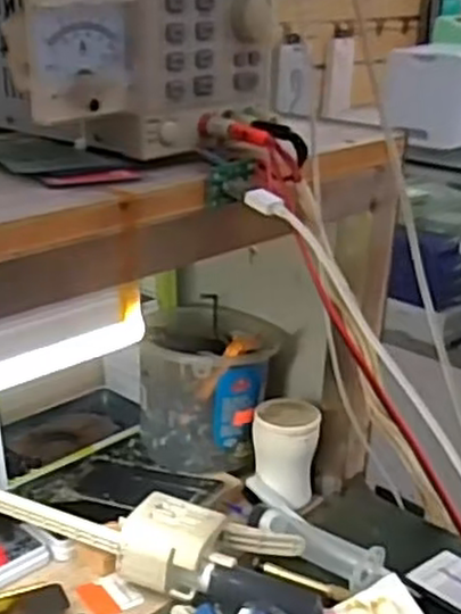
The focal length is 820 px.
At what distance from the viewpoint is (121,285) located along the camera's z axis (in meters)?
0.449

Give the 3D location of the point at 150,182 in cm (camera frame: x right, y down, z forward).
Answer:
(-4.4, -6.7, 46.1)

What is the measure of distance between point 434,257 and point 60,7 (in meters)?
1.023

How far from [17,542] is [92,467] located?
0.375ft

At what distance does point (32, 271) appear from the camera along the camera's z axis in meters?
0.407

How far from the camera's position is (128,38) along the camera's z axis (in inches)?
17.96

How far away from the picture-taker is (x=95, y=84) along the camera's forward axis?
0.442 metres

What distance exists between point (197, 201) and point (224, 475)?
0.957 ft

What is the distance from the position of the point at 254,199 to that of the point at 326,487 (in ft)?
1.050

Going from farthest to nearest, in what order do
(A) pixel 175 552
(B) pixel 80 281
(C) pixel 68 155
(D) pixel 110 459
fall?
(D) pixel 110 459, (A) pixel 175 552, (C) pixel 68 155, (B) pixel 80 281

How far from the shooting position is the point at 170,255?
47.8 centimetres

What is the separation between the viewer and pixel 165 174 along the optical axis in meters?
0.473

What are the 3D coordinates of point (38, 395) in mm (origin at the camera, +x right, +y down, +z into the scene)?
(-191, 87, 797)

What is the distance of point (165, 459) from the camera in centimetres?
70.2

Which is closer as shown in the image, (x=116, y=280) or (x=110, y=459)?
(x=116, y=280)

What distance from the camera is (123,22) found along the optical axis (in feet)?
1.481

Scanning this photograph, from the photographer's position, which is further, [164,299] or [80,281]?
[164,299]

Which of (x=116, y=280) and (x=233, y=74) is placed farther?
(x=233, y=74)

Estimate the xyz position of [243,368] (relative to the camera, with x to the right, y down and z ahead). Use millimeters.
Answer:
(10, 52, 674)

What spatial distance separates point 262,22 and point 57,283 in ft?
0.659

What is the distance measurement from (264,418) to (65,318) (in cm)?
27.8

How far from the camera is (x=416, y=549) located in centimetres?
61.9

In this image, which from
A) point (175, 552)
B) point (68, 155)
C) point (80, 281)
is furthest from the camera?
point (175, 552)
